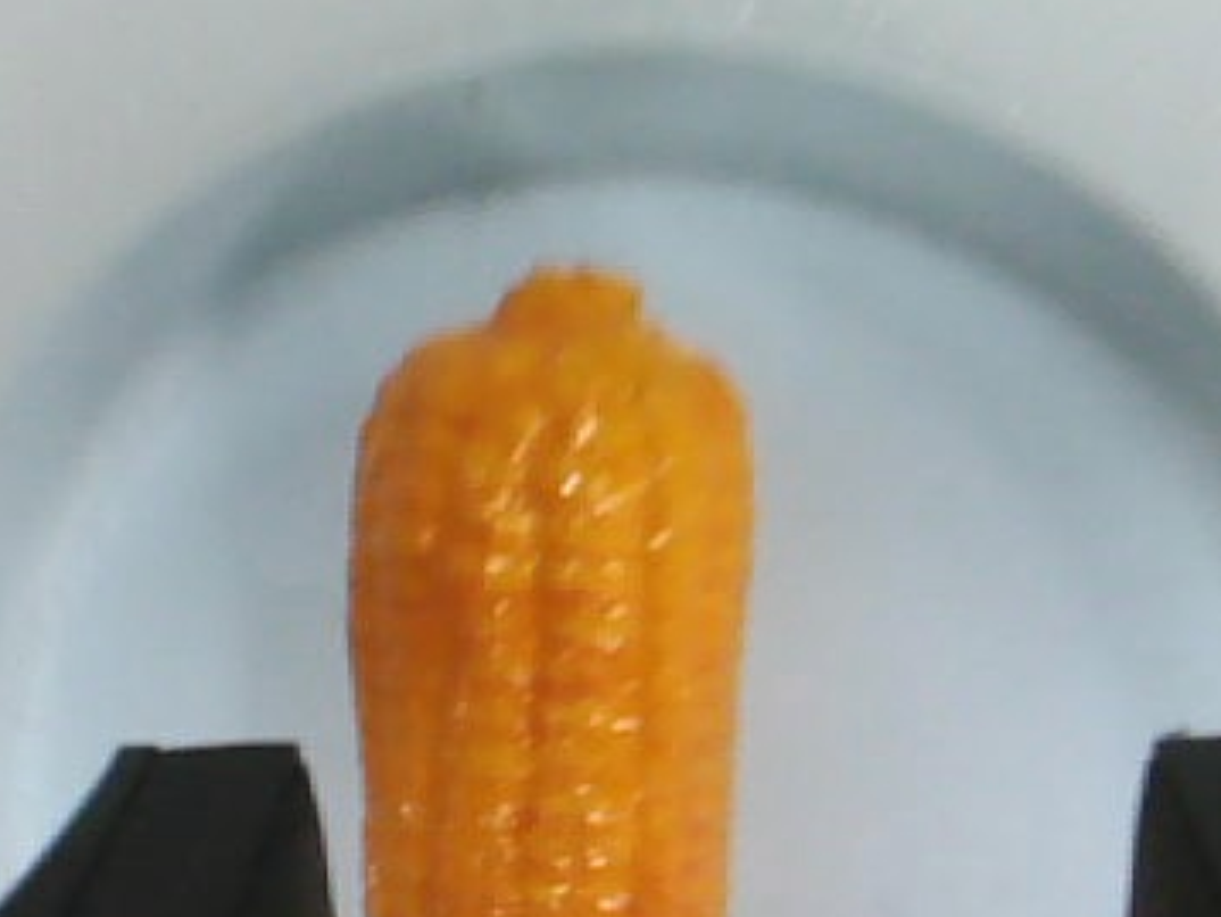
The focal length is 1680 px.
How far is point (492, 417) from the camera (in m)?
0.166
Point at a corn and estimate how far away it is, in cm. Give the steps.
Location: (550, 533)
Opposite edges: (366, 772), (731, 772)
Span in the image = 731 - 366 = 365 px
Actual span: about 3.8 cm
Distance from the camera = focal length * actual span / span in the image = 1680 * 3.8 / 365 = 17.5 cm
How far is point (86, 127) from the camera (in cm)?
21.4
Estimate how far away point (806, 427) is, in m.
0.209
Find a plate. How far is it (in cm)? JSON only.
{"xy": [1058, 533], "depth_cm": 20.9}
